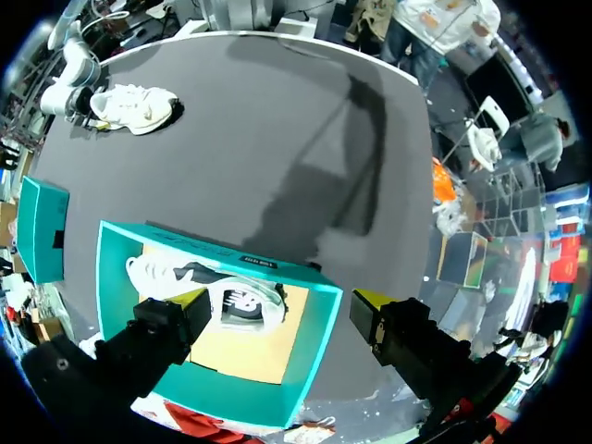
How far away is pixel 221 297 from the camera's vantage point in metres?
0.247

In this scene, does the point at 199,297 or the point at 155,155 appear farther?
the point at 155,155

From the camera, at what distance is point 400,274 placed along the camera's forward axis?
0.380 metres

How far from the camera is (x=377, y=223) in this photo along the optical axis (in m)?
0.381

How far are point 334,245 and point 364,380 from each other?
38.2 cm

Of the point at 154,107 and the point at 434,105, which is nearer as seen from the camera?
the point at 154,107

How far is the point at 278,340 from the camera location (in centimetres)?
34.2

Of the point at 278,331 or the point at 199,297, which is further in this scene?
the point at 278,331

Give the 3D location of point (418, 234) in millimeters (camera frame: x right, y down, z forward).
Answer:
(306, 31, 391)

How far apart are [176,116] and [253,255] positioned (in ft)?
1.216

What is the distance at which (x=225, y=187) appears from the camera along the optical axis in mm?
357

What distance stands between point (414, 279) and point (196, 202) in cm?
51.3

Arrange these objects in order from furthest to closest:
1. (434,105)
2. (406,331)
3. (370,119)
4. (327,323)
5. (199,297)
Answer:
(434,105)
(370,119)
(327,323)
(199,297)
(406,331)

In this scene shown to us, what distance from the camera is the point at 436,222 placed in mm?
1251

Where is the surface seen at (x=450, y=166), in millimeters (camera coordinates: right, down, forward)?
(1483, -509, 1301)

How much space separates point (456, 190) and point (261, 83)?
70.42 inches

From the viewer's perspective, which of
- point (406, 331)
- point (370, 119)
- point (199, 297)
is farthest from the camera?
point (370, 119)

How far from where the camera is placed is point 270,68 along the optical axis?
385mm

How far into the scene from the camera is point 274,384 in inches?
12.90

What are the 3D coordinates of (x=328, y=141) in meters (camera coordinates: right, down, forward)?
(0.083, -0.169, 0.383)

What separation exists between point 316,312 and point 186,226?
28.4cm

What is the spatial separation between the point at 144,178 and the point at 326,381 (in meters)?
0.627

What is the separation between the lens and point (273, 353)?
33.8cm
